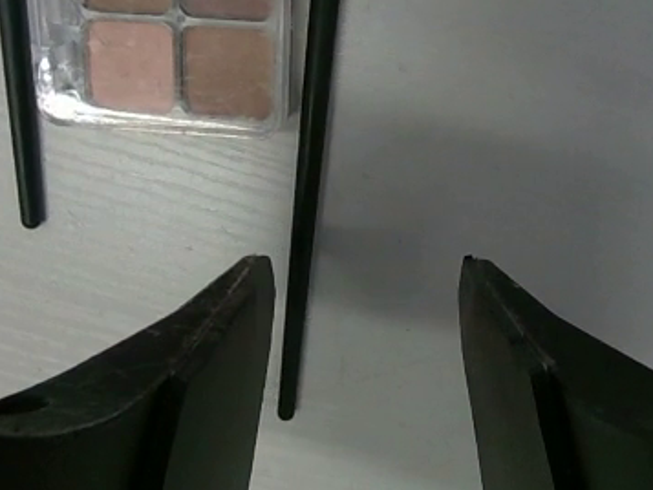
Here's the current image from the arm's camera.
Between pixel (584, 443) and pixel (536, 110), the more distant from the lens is pixel (536, 110).
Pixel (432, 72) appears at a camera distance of 0.15 metres.
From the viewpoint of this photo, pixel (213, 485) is 0.10 metres away.
